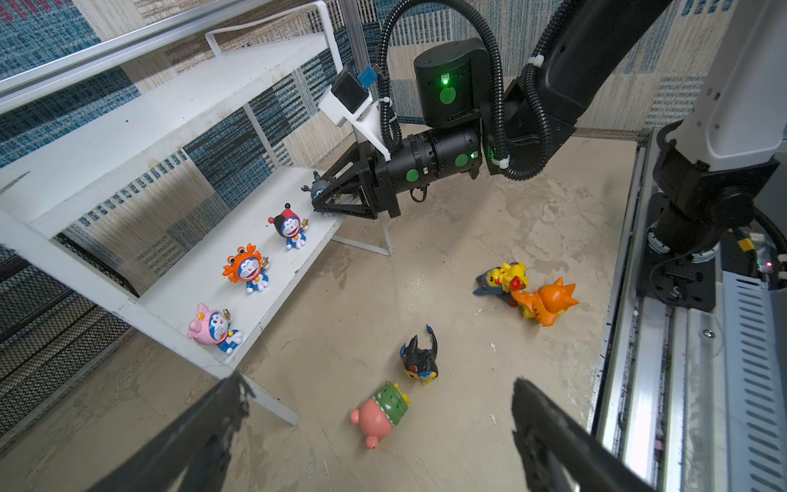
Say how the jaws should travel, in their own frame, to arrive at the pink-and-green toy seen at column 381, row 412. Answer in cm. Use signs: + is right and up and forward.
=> [0.7, -22.3, 13.8]
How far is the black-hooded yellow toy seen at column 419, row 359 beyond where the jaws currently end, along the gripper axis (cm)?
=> 16.8
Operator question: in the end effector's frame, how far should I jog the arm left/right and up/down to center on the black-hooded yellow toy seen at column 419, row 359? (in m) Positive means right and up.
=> [0.052, -0.178]
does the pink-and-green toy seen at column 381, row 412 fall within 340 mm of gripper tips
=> Yes
